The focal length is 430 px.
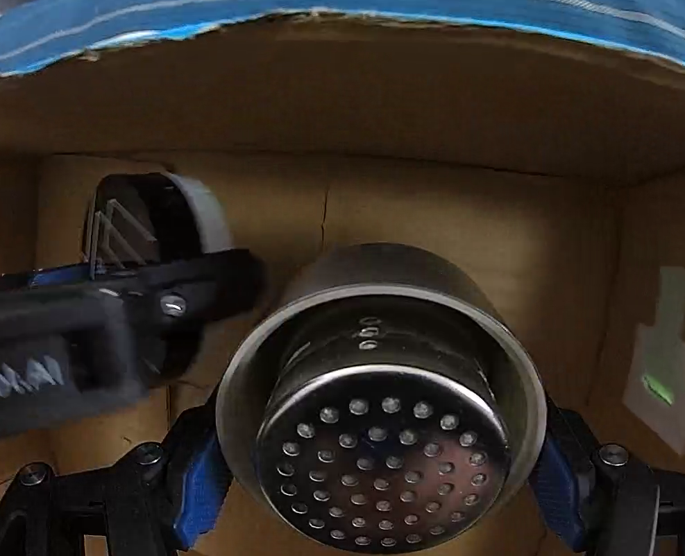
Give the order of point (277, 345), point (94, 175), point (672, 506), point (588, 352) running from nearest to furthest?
point (672, 506) → point (277, 345) → point (588, 352) → point (94, 175)

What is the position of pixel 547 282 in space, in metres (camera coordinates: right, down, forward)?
(0.080, 0.002, 0.155)

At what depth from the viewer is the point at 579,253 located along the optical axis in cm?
15.0

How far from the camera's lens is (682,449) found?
0.295 feet

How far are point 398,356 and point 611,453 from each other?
0.051m

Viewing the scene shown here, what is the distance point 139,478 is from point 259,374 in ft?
0.123

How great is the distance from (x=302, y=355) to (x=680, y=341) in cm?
11.4

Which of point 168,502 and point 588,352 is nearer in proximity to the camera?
point 168,502

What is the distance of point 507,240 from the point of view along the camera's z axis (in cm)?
15.6

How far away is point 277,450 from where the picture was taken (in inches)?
2.98

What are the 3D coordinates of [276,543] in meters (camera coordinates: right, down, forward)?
(-0.041, 0.154, 0.212)

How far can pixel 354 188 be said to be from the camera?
170mm

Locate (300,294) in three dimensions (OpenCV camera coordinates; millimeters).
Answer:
(-9, 4, 88)

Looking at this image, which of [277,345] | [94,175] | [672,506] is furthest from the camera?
[94,175]

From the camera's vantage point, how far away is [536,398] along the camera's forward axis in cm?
8.3

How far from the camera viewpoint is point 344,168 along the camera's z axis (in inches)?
6.70

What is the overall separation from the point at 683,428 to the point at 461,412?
87 mm

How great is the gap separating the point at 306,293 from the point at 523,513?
0.168 m

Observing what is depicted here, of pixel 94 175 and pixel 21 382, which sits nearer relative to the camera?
pixel 21 382

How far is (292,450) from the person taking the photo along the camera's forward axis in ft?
0.247

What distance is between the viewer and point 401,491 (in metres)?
0.076

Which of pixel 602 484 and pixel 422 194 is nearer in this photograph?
pixel 602 484

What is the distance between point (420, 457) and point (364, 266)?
0.043m
